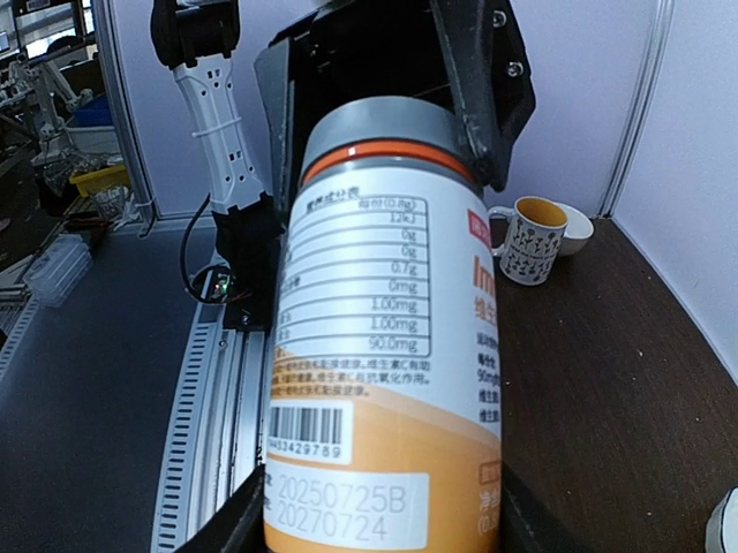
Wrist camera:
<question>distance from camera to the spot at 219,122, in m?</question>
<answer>Approx. 0.411 meters</answer>
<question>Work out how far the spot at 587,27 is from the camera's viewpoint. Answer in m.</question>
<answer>Approx. 0.552 meters</answer>
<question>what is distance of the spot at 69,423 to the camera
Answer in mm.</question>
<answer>Approx. 373 millimeters</answer>
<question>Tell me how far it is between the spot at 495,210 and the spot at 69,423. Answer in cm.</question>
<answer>Approx. 67.6 centimeters</answer>
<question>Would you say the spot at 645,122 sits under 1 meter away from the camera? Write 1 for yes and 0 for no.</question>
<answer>1</answer>
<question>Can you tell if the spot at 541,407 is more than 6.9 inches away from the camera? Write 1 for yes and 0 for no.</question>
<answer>1</answer>
